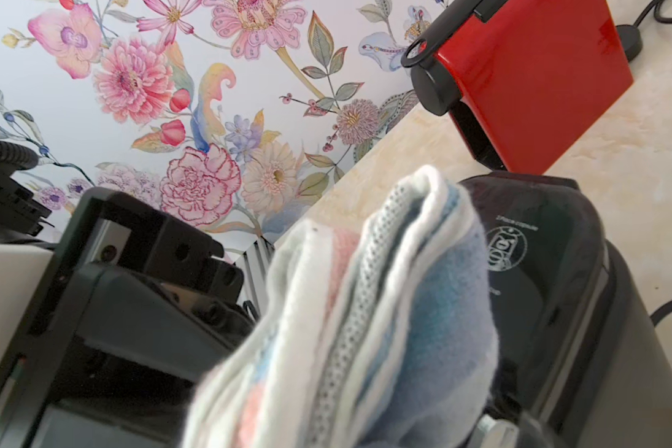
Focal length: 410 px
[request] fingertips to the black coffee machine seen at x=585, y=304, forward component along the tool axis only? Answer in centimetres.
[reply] Estimated 7.2 centimetres.
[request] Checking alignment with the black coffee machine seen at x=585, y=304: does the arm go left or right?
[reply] From what I can see, right.
